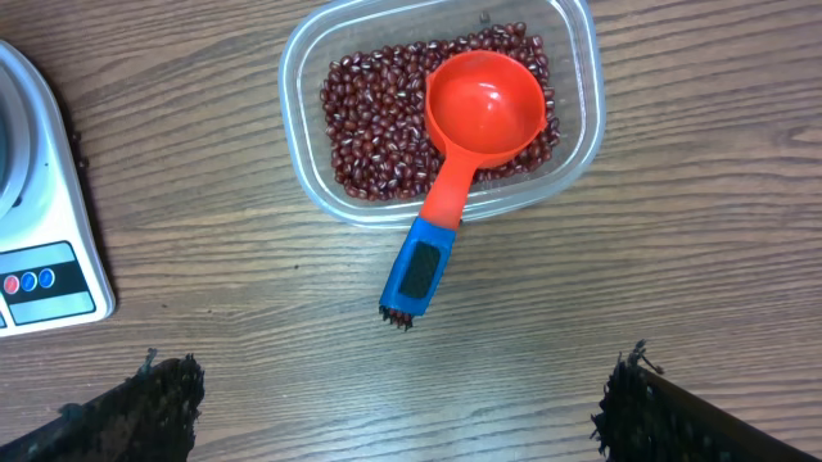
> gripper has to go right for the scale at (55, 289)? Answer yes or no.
no
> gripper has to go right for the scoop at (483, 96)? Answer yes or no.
yes
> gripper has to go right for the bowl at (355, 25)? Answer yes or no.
no
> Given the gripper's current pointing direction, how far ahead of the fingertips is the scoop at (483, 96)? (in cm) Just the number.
17.9
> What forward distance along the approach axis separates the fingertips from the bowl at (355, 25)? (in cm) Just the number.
16.9
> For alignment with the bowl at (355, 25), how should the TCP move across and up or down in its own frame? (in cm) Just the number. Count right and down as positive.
-2.8, -7.8
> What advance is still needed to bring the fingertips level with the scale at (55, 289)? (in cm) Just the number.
18.1
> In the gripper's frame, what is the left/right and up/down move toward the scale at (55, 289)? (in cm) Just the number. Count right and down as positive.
-25.7, 9.4
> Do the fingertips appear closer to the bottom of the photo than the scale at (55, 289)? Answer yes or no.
yes
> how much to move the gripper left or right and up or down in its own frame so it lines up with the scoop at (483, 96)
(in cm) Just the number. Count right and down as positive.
4.3, -4.1
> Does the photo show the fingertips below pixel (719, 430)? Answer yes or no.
no
